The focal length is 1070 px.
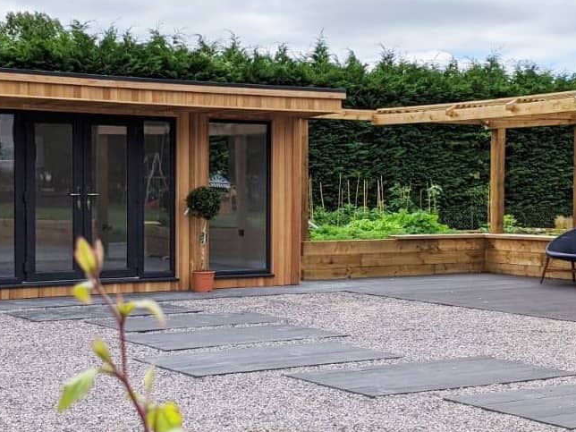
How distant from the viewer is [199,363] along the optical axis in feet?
22.4

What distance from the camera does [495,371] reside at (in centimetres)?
657

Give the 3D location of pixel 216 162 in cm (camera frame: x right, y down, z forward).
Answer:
(-76, -58, 1158)

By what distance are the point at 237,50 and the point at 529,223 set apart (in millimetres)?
5168

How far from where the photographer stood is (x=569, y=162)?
16.3 metres

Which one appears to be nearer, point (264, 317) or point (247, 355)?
point (247, 355)

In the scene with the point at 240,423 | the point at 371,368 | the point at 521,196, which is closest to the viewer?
the point at 240,423

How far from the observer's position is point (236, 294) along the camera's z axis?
36.2ft

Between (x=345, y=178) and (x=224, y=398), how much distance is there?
374 inches

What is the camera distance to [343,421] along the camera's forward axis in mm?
5178

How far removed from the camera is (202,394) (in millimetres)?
5854

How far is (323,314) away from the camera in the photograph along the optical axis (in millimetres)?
9480

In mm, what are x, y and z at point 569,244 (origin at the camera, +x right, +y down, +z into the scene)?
(3273, 334, 12394)

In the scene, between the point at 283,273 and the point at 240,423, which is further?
the point at 283,273

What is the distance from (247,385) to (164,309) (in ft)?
11.3

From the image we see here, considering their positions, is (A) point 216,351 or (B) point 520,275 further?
(B) point 520,275

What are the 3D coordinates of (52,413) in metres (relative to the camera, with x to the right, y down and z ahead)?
(-1.15, 0.96, 5.33)

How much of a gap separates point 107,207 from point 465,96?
23.2 ft

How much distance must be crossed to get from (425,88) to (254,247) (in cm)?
508

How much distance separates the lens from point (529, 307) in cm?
1002

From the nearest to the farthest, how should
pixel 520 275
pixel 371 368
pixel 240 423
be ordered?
pixel 240 423, pixel 371 368, pixel 520 275

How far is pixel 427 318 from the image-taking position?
920 centimetres

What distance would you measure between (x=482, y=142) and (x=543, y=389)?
10.2 metres
